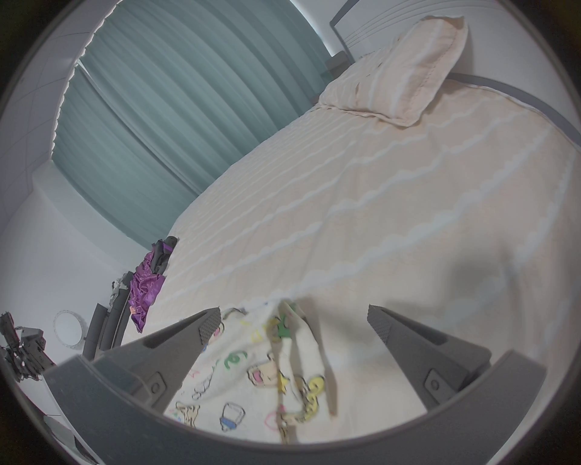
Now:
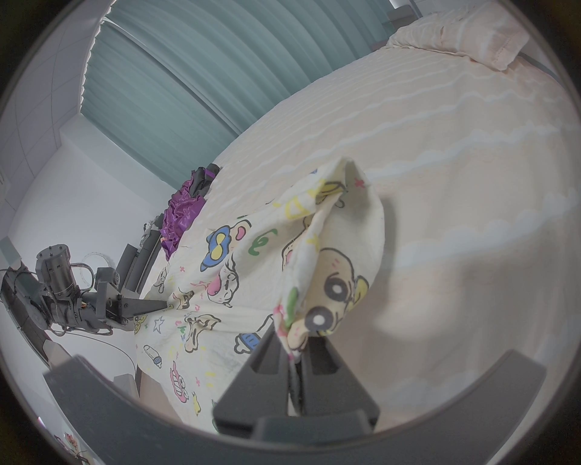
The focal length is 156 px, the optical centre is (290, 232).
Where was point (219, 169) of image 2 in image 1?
[176, 241]
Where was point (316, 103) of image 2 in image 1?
[244, 189]
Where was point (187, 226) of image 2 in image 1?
[151, 301]
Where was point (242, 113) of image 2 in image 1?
[198, 172]
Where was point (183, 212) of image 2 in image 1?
[147, 287]
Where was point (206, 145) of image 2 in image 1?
[168, 203]
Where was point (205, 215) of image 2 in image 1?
[166, 296]
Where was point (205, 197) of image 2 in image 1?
[164, 274]
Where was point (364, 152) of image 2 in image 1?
[246, 280]
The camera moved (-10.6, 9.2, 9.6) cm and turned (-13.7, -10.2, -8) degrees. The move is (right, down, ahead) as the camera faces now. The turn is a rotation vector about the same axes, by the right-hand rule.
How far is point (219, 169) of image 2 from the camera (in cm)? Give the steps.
Match in image 1: (176, 241)
Lens distortion: too large to triangulate
Depth ≈ 69.2 cm
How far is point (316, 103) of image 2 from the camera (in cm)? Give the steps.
Match in image 1: (244, 189)
Lens distortion: too large to triangulate
Depth ≈ 35.0 cm
